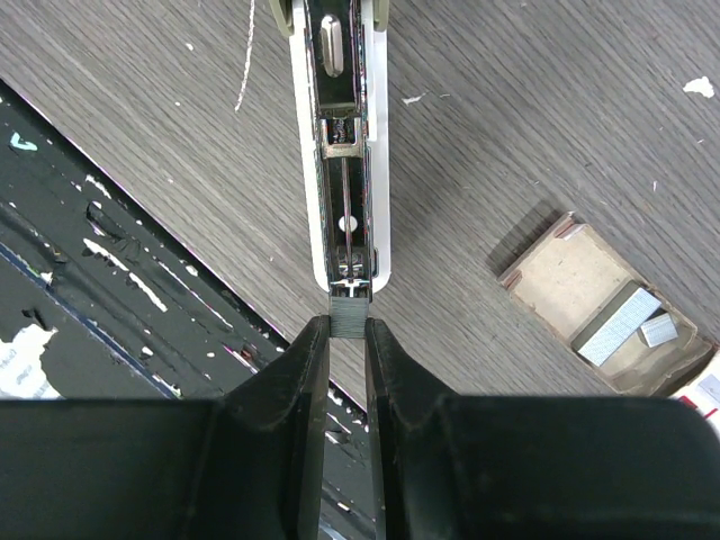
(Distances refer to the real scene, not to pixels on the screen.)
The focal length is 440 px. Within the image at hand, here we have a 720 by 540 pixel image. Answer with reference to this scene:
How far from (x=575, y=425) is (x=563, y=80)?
172mm

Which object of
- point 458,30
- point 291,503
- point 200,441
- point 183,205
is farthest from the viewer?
point 183,205

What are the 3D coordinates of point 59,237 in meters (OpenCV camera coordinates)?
(-0.139, -0.018, 0.207)

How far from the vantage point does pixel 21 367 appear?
225 millimetres

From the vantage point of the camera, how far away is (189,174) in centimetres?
19.3

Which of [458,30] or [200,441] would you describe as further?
[458,30]

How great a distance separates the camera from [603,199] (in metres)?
0.177

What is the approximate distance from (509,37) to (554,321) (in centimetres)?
11.7

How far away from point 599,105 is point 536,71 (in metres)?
0.028

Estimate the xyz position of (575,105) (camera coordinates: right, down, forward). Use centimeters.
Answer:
(8.6, -6.6, 16.9)

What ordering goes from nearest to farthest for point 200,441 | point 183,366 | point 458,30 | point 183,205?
point 200,441 → point 458,30 → point 183,205 → point 183,366

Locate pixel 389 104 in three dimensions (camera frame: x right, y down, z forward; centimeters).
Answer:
(1.4, -6.9, 17.7)

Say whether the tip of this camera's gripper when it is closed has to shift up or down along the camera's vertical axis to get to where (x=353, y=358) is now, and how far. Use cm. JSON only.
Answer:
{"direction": "down", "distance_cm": 2.1}

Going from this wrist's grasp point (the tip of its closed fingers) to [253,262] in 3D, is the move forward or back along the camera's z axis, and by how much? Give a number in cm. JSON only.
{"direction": "forward", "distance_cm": 5.1}

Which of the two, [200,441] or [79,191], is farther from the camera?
[79,191]

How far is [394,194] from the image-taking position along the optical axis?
185 millimetres

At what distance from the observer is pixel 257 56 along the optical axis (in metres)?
0.177

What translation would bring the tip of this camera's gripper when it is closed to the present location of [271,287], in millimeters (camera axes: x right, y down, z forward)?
(-35, -12, 53)

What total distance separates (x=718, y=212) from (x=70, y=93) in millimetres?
273

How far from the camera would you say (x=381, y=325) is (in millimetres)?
135

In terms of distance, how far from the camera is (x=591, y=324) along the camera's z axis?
0.189m

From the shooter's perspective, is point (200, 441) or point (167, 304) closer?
point (200, 441)

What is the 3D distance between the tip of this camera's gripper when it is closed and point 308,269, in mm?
56

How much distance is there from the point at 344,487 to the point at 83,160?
0.201 metres

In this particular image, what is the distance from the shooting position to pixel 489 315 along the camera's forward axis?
195 millimetres

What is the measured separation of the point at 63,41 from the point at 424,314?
193 millimetres

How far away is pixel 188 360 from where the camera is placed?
216mm
